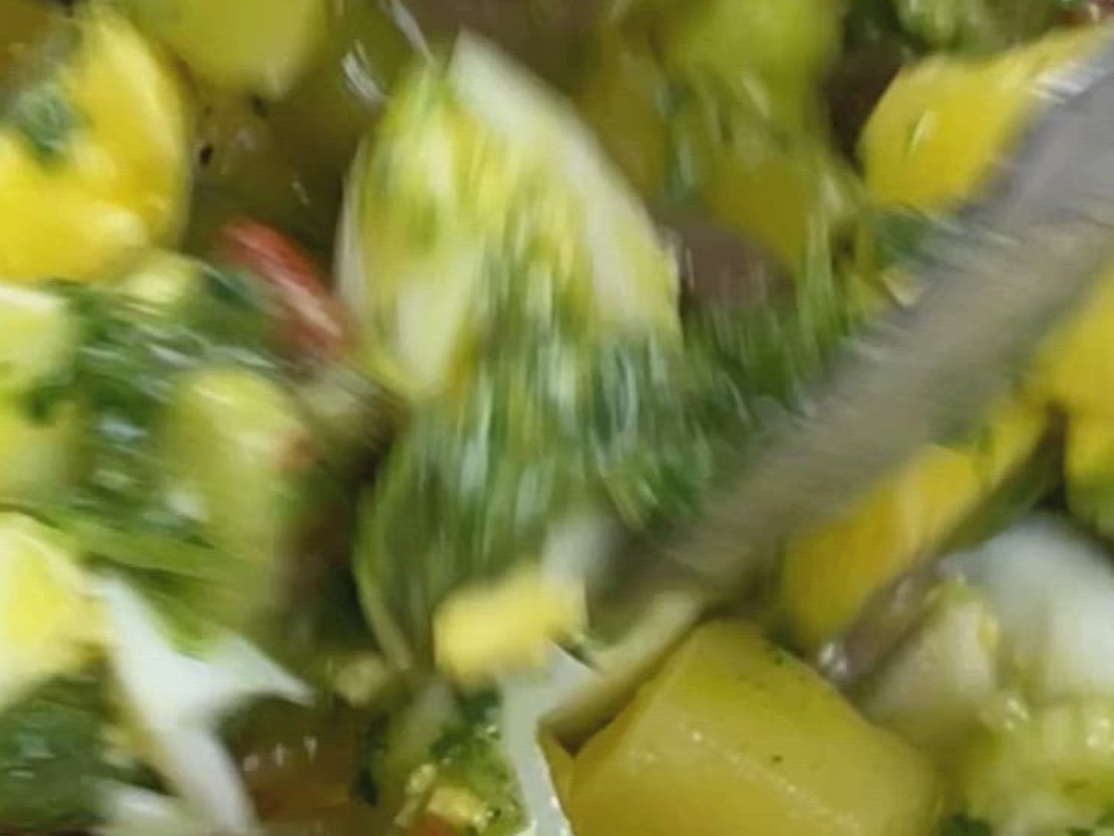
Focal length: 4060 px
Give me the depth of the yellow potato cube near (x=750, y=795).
0.291 meters
